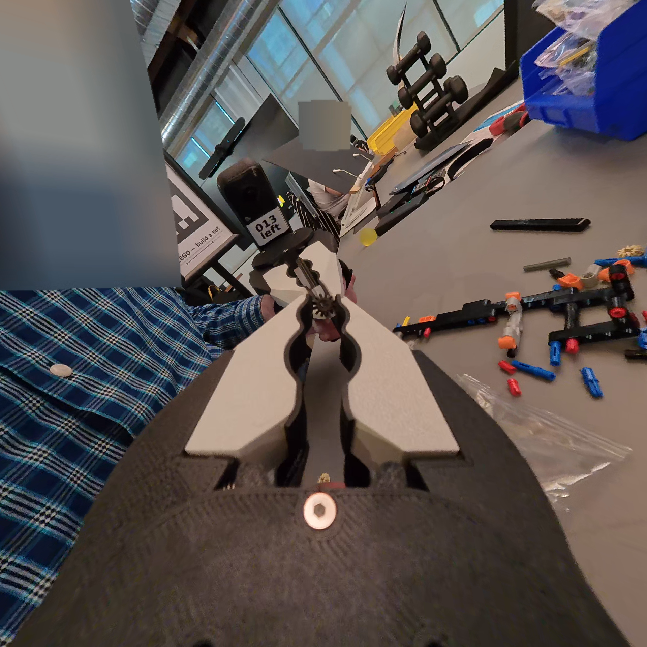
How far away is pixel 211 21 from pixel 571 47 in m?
4.882

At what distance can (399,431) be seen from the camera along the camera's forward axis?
0.068 metres

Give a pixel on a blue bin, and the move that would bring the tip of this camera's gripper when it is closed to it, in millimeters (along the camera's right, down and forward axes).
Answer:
(595,91), offset (235, -187, 83)

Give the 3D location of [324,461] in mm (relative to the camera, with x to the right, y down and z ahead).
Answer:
(1, 123, 242)

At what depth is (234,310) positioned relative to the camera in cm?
37.7

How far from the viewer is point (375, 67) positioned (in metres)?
3.890

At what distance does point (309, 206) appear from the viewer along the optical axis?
69.86 inches

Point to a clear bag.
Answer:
[546,441]

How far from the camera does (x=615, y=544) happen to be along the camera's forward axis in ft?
0.346

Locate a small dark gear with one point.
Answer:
[324,305]

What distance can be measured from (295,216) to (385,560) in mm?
3040

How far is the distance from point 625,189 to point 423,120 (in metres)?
0.905

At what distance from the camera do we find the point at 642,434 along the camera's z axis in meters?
0.121

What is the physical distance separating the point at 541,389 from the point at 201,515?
19.0cm

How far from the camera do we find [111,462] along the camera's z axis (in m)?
0.184

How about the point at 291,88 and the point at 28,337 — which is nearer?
the point at 28,337

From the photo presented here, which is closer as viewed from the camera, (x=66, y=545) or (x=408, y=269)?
(x=66, y=545)

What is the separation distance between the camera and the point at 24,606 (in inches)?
5.11

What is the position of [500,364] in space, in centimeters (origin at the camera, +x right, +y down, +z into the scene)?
(12.1, 2.8, 18.5)

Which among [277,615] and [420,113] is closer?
[277,615]
